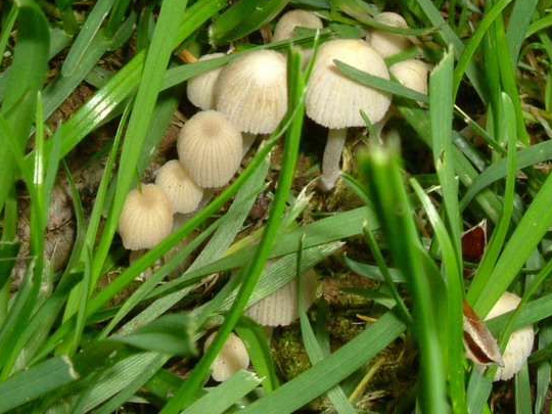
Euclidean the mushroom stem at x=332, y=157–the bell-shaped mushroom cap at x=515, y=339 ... 4.2 cm.
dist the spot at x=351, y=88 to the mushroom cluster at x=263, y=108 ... 1.3 cm.
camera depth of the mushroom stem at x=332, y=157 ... 17.9 cm.
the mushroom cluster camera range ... 16.7 cm.
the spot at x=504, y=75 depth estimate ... 16.6 cm.
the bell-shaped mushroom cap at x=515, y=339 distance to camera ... 15.5 cm.
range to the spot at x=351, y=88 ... 16.4 cm.
